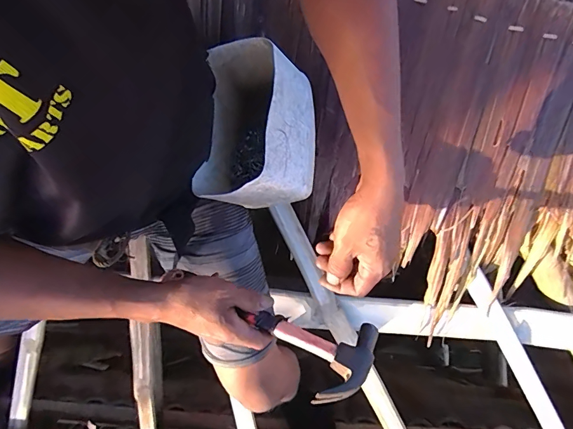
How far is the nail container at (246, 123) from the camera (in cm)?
49.6
